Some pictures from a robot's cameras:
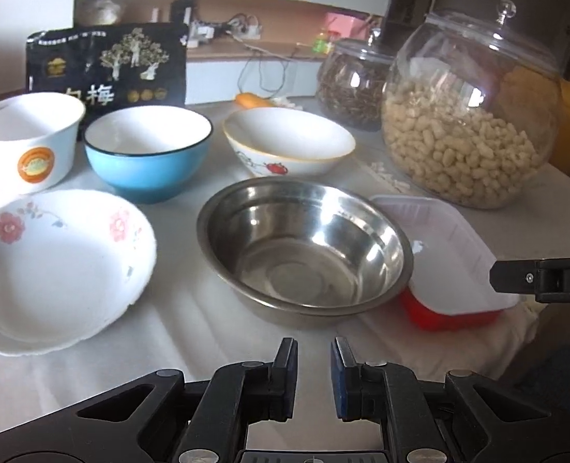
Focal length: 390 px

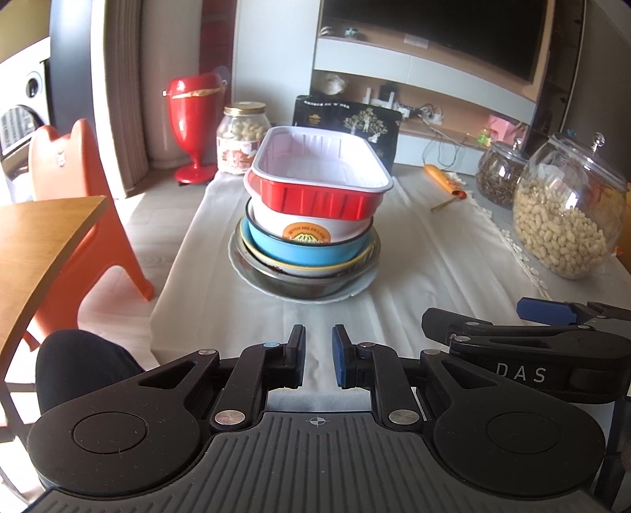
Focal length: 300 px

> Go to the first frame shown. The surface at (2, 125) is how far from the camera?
About 38.6 centimeters.
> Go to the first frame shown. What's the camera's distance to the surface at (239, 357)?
About 26.5 centimeters.
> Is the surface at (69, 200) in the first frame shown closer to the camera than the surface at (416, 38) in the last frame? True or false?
True.
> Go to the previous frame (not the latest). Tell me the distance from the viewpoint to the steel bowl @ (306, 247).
About 37.1 centimeters.
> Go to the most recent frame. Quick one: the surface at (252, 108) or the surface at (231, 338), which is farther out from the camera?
The surface at (252, 108).
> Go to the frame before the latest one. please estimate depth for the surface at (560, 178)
About 72.5 centimeters.
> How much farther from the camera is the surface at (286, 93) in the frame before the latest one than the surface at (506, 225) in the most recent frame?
148.9 centimeters.
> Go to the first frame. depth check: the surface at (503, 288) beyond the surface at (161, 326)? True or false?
False.
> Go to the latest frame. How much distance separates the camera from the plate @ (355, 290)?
About 31.5 centimeters.
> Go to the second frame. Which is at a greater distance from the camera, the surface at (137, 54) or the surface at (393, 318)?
The surface at (137, 54).
